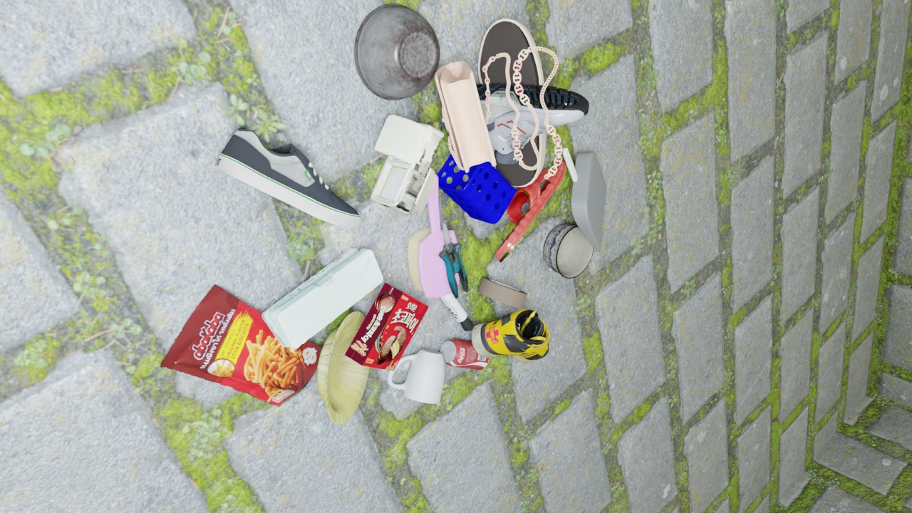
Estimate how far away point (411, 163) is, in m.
0.964
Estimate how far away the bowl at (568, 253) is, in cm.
138.0
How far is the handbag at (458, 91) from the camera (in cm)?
102.4
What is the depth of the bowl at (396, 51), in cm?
100.7
